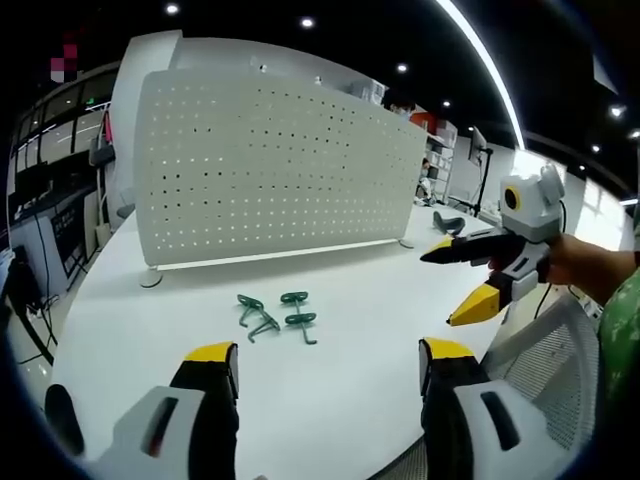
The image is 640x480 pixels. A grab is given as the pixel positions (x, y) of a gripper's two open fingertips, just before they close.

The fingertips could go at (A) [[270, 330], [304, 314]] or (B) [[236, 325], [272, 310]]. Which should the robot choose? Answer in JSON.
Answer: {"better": "B", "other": "blocked"}

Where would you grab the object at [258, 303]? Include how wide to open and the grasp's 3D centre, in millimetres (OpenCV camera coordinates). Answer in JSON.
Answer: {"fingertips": [[239, 322], [271, 309]], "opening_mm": 54, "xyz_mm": [-99, 102, 279]}

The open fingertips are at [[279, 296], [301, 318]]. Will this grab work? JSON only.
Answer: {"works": false, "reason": "finger_hits_object"}

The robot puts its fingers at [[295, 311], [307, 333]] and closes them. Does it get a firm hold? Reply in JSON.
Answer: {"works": true}

